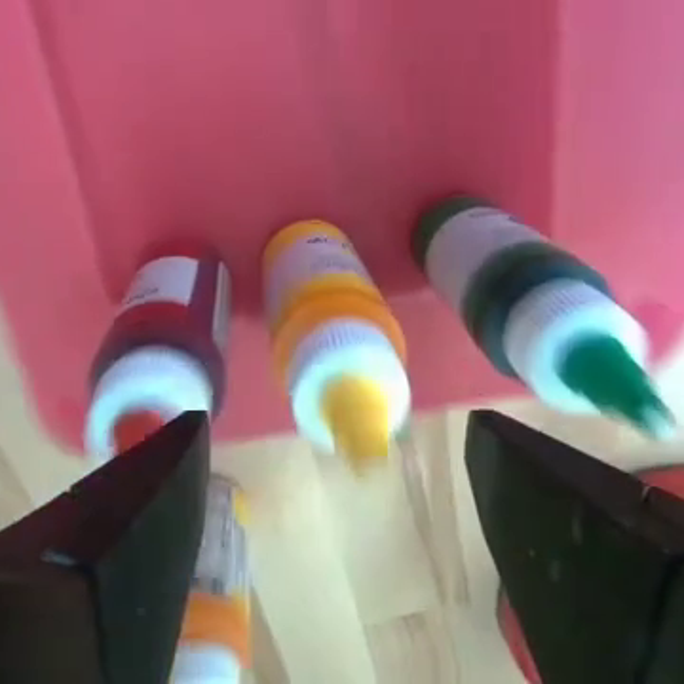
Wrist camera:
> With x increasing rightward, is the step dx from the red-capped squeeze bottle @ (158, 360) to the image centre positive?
Yes
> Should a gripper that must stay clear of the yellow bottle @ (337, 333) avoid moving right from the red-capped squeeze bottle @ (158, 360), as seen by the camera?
Yes
